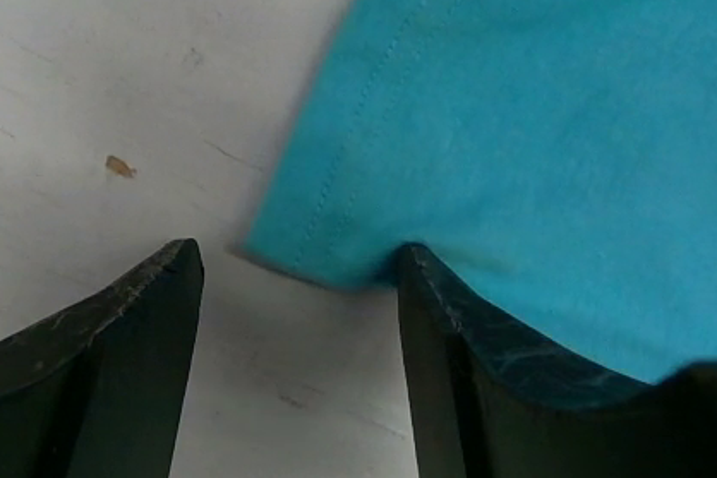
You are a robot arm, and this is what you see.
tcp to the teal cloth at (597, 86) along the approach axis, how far 0.028 m
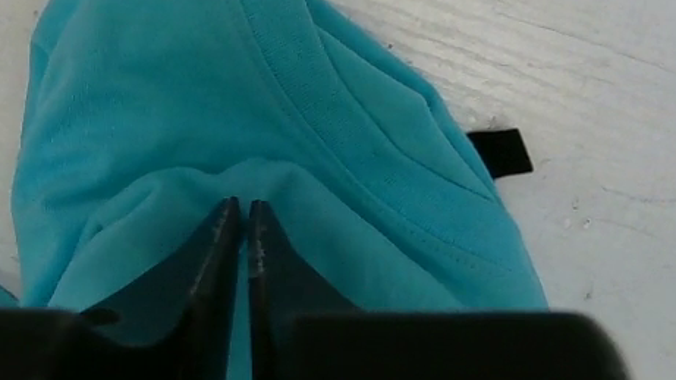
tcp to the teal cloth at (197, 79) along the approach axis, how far 0.035 m
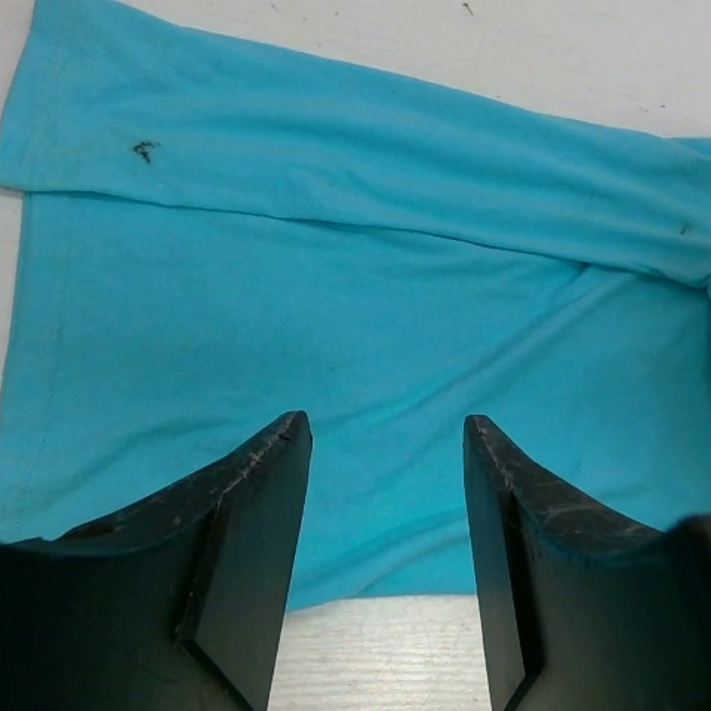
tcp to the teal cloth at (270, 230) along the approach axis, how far 0.166 m
